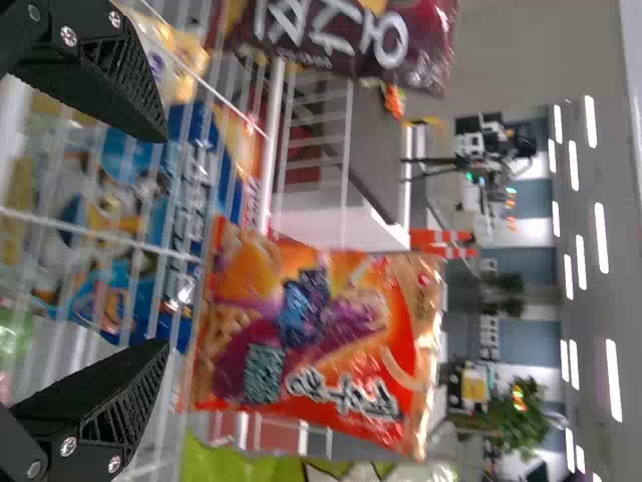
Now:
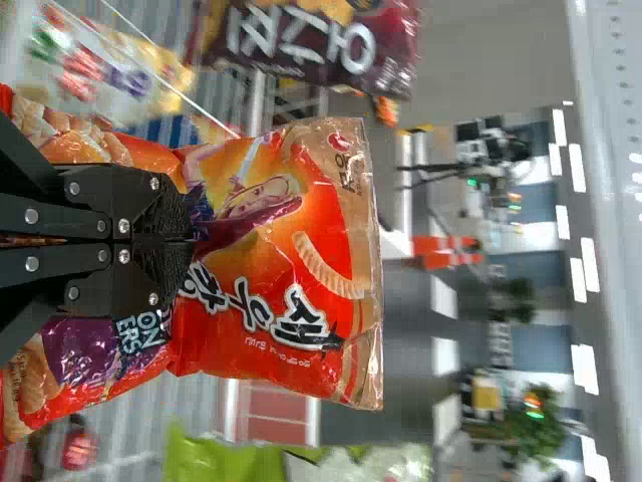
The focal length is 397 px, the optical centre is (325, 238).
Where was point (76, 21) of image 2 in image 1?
out of view
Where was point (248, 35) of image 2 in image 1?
[276, 20]
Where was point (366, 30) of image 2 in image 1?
[401, 21]
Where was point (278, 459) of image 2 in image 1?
[300, 471]
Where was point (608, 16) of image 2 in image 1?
out of view
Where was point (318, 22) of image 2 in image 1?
[351, 10]
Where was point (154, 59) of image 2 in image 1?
[168, 41]
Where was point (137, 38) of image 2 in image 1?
[152, 18]
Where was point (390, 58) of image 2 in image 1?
[425, 52]
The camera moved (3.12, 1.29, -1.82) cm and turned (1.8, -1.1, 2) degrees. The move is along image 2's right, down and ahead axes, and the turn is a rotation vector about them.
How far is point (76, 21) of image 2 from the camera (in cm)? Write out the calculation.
Same point in image 1: out of view, so can't triangulate
Depth by eye: about 48.5 cm
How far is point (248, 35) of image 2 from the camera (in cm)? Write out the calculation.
Same point in image 1: (276, 20)
Lens distortion: small
Without the rotation = (276, 20) rotated by (-1.8, 1.1, -2) degrees = (277, 38)
Shift in x = 277 - 248 = 29 px
Pixels from centre = 277 - 325 = -48 px
Depth = (focal length * move right - pixels from centre * move ahead) / shift = (397 * 3.12 - (-48) * (-1.82)) / 29 = (1238.64 - 87.36) / 29 = 1151.28 / 29 = 39.7 cm
